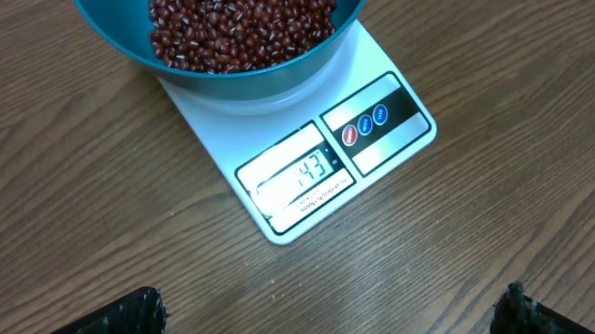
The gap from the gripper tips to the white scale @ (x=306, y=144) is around 0.167 meters.
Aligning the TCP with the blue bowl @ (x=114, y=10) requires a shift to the left.
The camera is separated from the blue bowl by 0.204 meters.
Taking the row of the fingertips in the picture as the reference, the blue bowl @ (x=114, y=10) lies above it.
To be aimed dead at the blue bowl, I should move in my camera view up.
